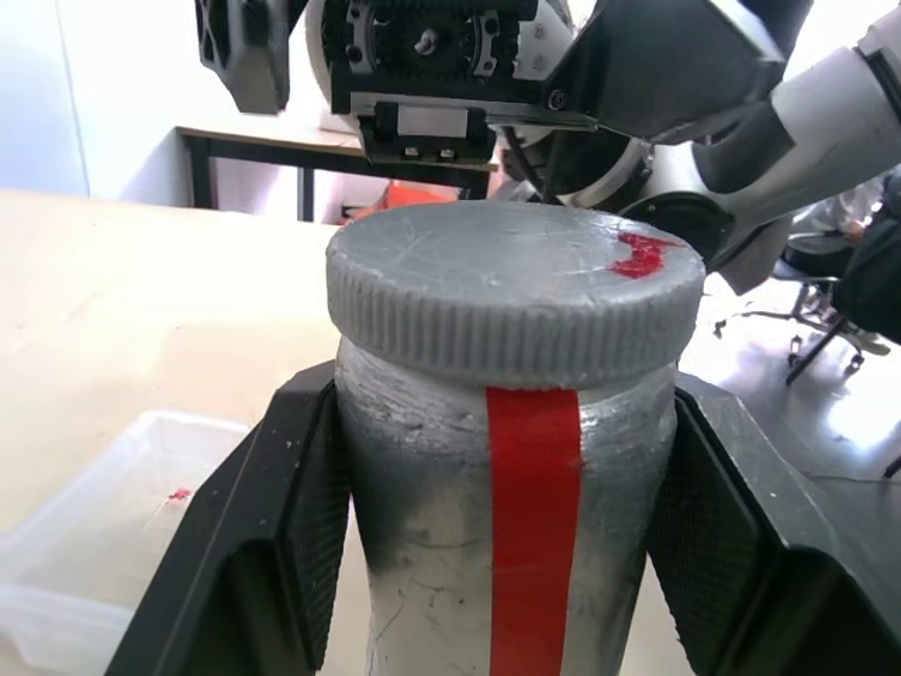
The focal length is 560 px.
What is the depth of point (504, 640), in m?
0.073
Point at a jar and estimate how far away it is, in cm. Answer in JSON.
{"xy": [506, 520], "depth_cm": 6.5}
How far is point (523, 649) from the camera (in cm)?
7.3
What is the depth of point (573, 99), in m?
0.140
